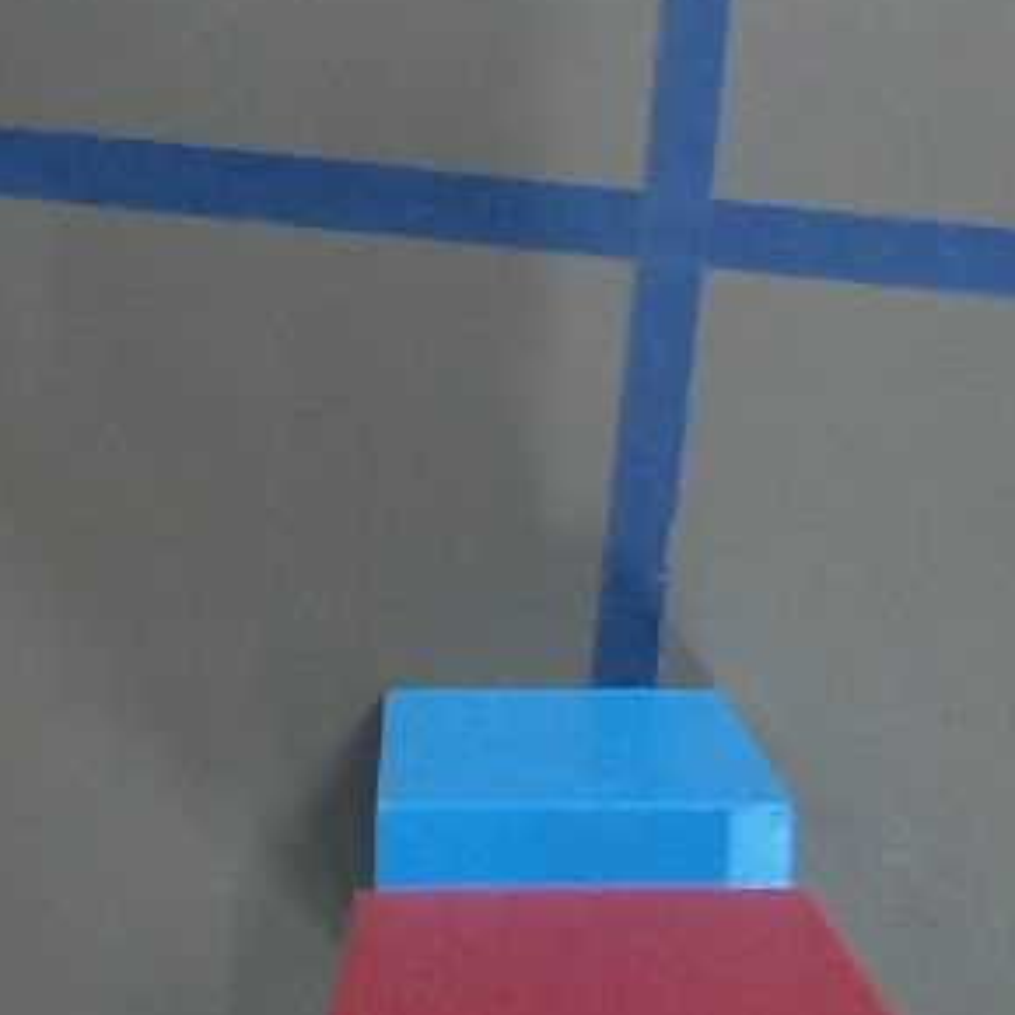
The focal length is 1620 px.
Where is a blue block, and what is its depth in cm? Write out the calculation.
Location: (509, 785)
Endpoints: (379, 789), (782, 789)
Span in the image = 782 - 379 = 403 px
Actual span: about 4.9 cm
Distance from the camera = focal length * actual span / span in the image = 1620 * 4.9 / 403 = 19.7 cm
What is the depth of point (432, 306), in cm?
23.4
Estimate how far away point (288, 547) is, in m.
0.24
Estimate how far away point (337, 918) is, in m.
0.24
